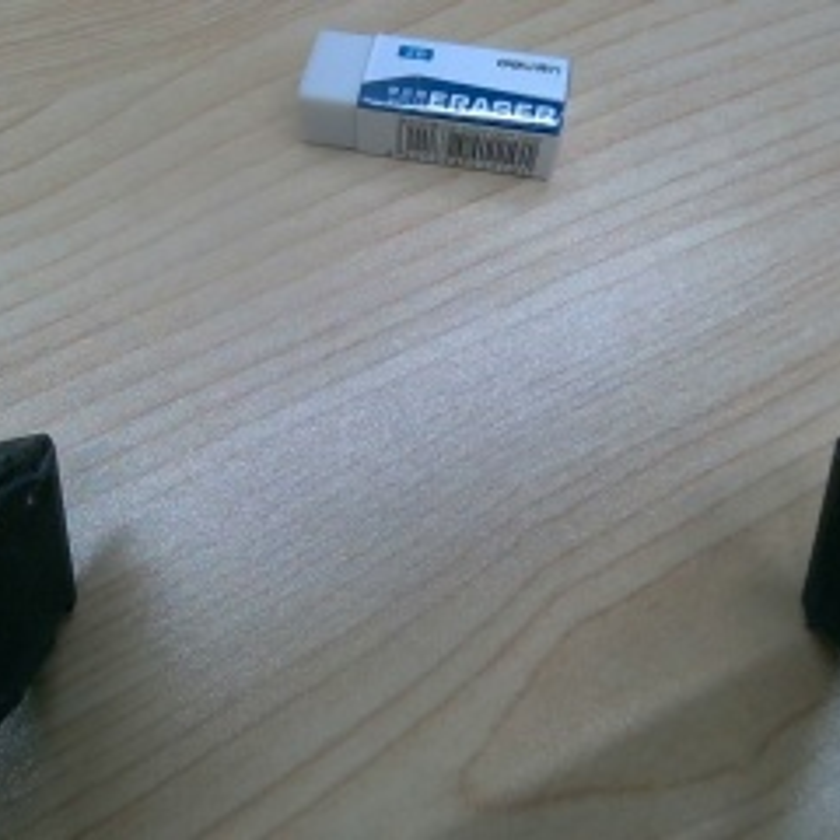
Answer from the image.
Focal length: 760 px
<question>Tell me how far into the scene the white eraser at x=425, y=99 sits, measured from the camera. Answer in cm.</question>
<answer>12</answer>
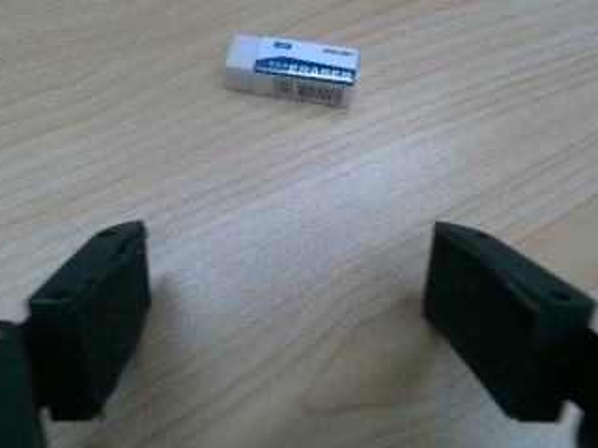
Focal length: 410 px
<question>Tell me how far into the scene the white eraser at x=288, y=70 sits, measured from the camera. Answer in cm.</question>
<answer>13</answer>
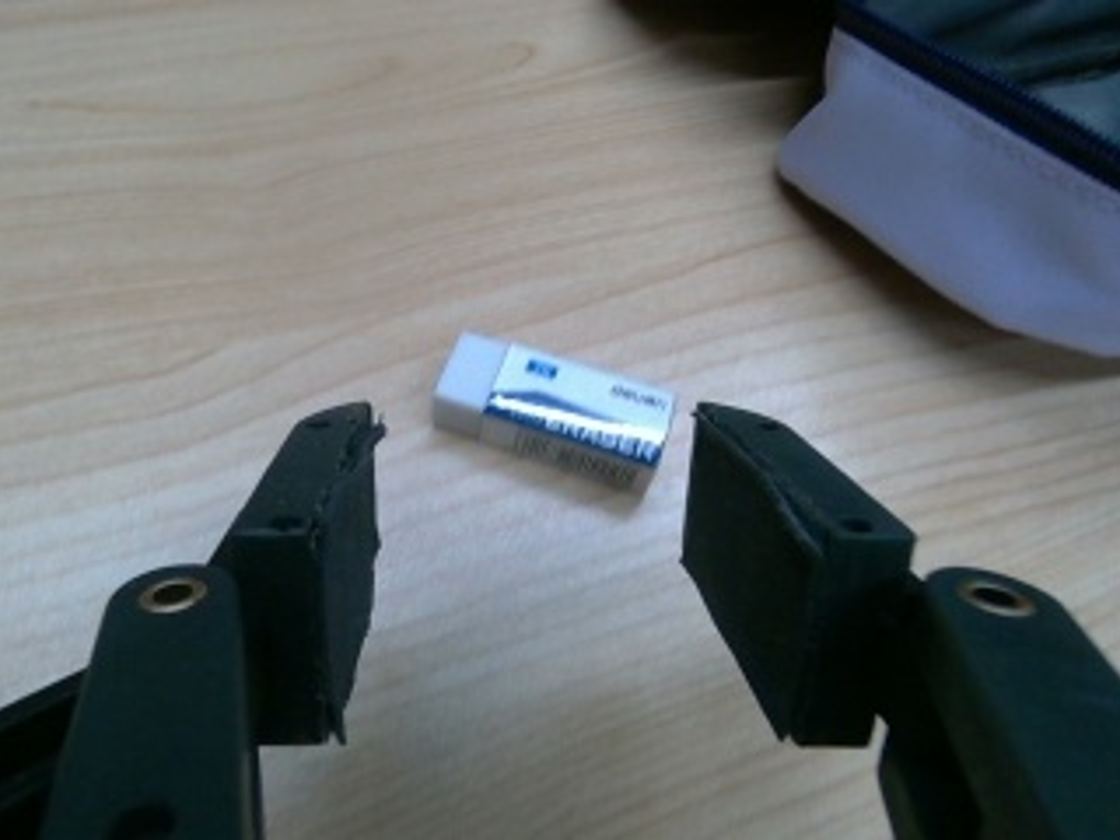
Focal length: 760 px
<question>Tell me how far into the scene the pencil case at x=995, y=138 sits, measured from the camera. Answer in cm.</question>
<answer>14</answer>
